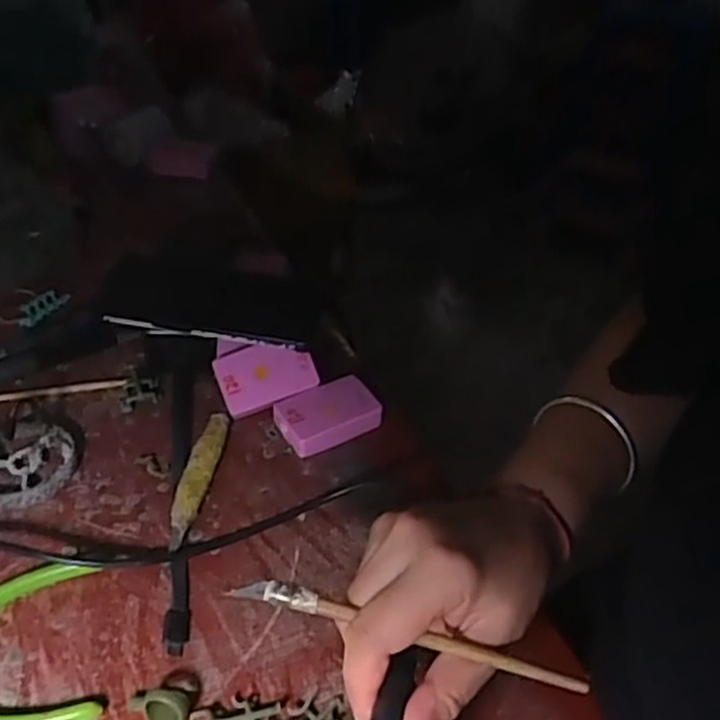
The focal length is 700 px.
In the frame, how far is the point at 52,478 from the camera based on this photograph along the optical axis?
455 millimetres

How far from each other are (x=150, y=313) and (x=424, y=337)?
1.360 m

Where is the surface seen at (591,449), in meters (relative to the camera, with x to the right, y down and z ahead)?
(0.129, 0.050, 0.394)

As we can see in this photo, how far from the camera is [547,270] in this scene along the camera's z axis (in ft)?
6.531

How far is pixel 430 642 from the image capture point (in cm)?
30.0

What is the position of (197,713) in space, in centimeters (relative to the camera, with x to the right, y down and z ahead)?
(-8.1, 17.7, 35.2)

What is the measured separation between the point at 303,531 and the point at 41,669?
0.524ft

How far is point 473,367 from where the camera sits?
1867 millimetres

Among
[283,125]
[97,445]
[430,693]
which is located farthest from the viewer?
[283,125]

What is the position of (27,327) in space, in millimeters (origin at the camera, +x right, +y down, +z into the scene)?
(-278, -27, 588)

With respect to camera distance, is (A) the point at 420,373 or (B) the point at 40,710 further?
(A) the point at 420,373

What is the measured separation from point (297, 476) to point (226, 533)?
63 mm

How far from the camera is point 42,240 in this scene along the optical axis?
0.606 m

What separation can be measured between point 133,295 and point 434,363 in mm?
1343

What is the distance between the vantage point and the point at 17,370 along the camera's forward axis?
0.533m

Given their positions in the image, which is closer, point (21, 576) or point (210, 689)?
point (210, 689)

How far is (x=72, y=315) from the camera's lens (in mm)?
601

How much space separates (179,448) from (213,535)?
0.082 metres

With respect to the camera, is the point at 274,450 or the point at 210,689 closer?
the point at 210,689

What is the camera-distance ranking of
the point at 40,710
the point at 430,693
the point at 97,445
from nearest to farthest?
the point at 430,693 < the point at 40,710 < the point at 97,445

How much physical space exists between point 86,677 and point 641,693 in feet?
0.962

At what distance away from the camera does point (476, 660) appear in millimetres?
301

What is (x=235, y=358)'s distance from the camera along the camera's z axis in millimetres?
514
